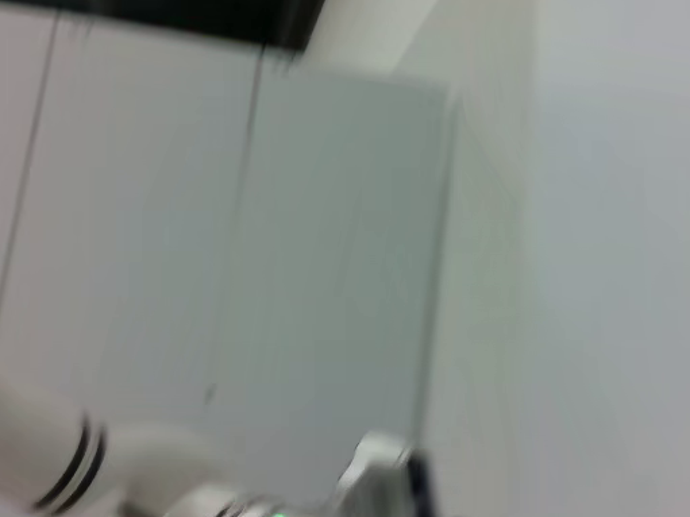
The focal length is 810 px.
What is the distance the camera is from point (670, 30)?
73.4 cm

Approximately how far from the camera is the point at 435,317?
1.206m

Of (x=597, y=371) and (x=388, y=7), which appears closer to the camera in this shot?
(x=597, y=371)

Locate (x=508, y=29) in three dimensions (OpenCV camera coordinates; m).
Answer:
(0.218, -0.305, 1.091)

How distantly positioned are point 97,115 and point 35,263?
0.756 ft

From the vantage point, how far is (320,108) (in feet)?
4.167

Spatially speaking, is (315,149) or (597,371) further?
(315,149)

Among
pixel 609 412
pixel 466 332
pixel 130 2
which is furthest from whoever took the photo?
pixel 130 2

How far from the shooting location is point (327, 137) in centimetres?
126.3

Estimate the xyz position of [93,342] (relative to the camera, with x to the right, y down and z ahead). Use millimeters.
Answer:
(-341, 115, 1136)

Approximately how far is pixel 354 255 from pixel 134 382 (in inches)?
14.24

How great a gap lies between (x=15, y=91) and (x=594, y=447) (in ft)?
3.012

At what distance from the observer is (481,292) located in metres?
1.052

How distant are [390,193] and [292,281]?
20.8 cm

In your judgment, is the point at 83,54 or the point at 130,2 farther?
the point at 130,2

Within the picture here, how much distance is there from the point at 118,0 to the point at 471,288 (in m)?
3.116

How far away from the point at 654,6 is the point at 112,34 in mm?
790

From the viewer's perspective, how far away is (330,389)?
3.883 ft

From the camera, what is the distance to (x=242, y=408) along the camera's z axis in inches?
45.44

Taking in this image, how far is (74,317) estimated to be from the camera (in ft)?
3.734

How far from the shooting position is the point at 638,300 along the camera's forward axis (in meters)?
0.720

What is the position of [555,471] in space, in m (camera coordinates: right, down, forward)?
(0.210, 0.213, 0.806)

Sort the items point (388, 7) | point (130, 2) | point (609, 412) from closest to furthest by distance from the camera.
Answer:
1. point (609, 412)
2. point (388, 7)
3. point (130, 2)
